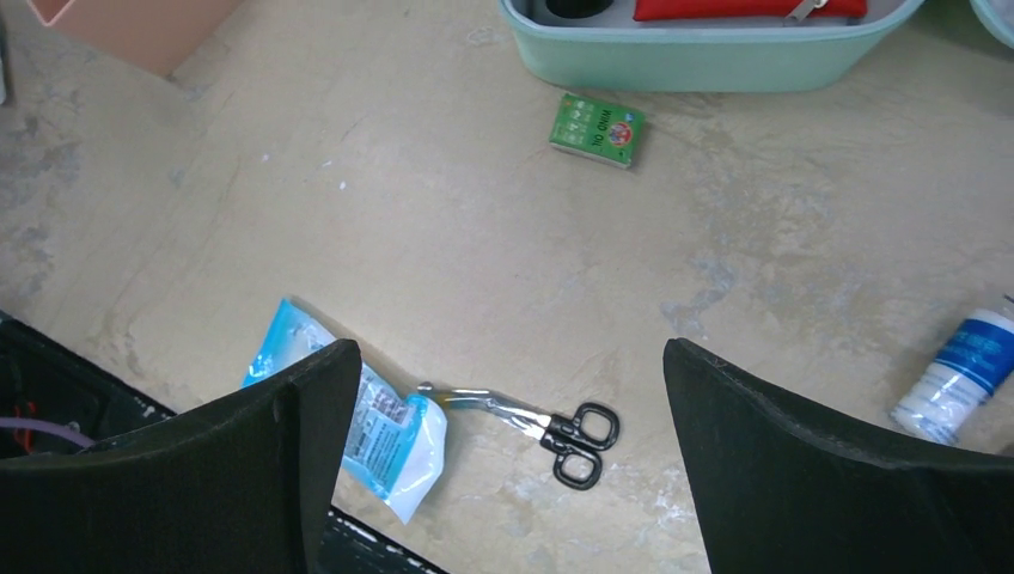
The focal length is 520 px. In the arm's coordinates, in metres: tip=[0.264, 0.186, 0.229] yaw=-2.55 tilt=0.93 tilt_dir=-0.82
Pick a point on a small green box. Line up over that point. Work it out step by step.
Small green box: pixel (597, 128)
Where the gripper would land: (581, 321)
Error right in the picture ≈ 0.012 m
Error up in the picture ≈ 0.128 m
Picture right, in the arm's axes = (cos(yaw), sin(yaw)) = (cos(-2.55), sin(-2.55)) = (-0.830, -0.558)
Picture up, in the arm's axes = (-sin(yaw), cos(yaw)) = (0.558, -0.830)
Move = error right * picture right + error up * picture up = 0.012 * (-0.830, -0.558) + 0.128 * (0.558, -0.830) = (0.061, -0.113) m
Target = tip + move = (0.264, 0.186) + (0.061, -0.113) = (0.325, 0.073) m
Distance to move = sqrt(0.061^2 + (-0.113)^2) = 0.128 m
Already lined up (within 0.02 m)? 0.128 >= 0.02, so no
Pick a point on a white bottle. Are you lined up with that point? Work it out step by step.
White bottle: pixel (970, 370)
Where the gripper would land: (581, 321)
Error right in the picture ≈ 0.223 m
Error up in the picture ≈ -0.026 m
Picture right, in the arm's axes = (cos(yaw), sin(yaw)) = (cos(-2.55), sin(-2.55)) = (-0.830, -0.558)
Picture up, in the arm's axes = (-sin(yaw), cos(yaw)) = (0.558, -0.830)
Move = error right * picture right + error up * picture up = 0.223 * (-0.830, -0.558) + (-0.026) * (0.558, -0.830) = (-0.200, -0.103) m
Target = tip + move = (0.264, 0.186) + (-0.200, -0.103) = (0.064, 0.083) m
Distance to move = sqrt((-0.200)^2 + (-0.103)^2) = 0.225 m
Lined up (within 0.02 m)? 0.225 >= 0.02, so no
